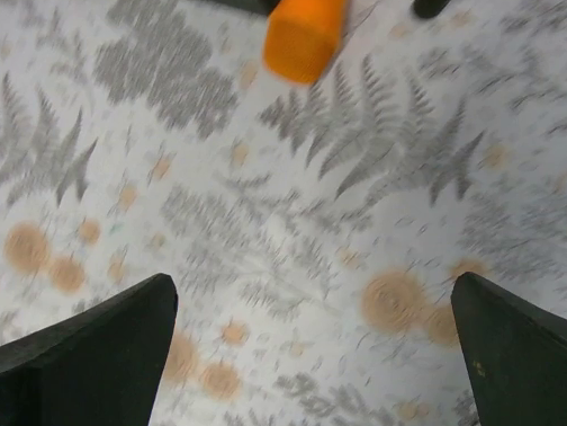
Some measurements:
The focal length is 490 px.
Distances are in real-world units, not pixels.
Query: What distance separates the point at (438, 294) from the point at (75, 232)?
Result: As the crow flies, the point at (438, 294) to the point at (75, 232) is 27.9 cm.
Query: The point at (494, 253) or the point at (17, 188), which one's closer?
Result: In the comparison between the point at (17, 188) and the point at (494, 253), the closer to the camera is the point at (494, 253).
Query: Report the depth value at the point at (246, 358).
Result: The picture puts the point at (246, 358) at a depth of 36.0 cm.
Query: what depth is the point at (460, 99) at
Result: The distance between the camera and the point at (460, 99) comes out to 32.6 cm.
Query: The point at (75, 232) or the point at (408, 175), which one's closer?
Result: Comparing the point at (408, 175) with the point at (75, 232), the nearer to the camera is the point at (408, 175).
Query: How far do you reckon the point at (17, 188) is from the point at (246, 358)?
Result: The distance of the point at (17, 188) from the point at (246, 358) is about 22.9 cm.
Query: Depth reading at the point at (438, 294)?
Result: The estimated depth of the point at (438, 294) from the camera is 32.9 cm.
